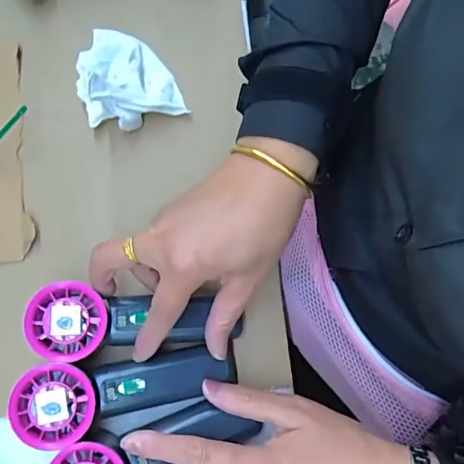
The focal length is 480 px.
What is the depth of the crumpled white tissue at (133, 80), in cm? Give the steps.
Opposite edges: (76, 93), (181, 93)
Actual span: about 9.0 cm
Span in pixels = 181 - 76 = 105 px
Depth = focal length * actual span / span in pixels = 480 * 9.0 / 105 = 41.1 cm
